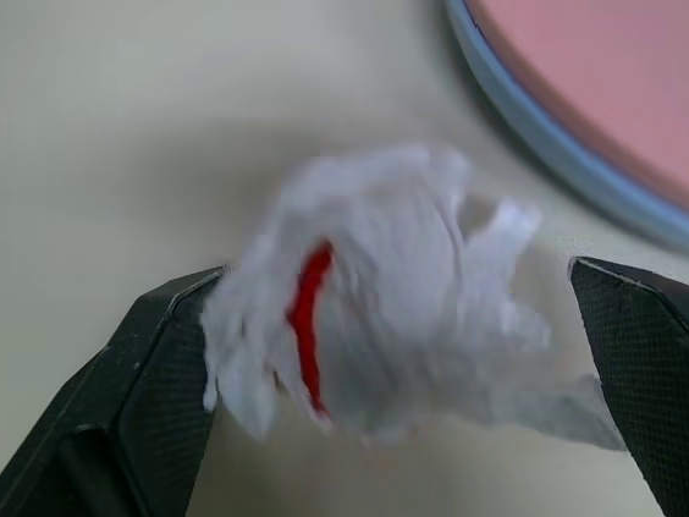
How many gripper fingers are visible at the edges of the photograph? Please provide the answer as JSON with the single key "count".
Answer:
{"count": 2}
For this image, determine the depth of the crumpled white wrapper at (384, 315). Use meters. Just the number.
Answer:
0.079
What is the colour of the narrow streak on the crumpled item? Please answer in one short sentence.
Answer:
The narrow streak is red.
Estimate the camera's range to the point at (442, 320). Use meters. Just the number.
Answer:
0.082
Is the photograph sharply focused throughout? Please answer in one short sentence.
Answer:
No, the photograph appears soft and somewhat blurry.
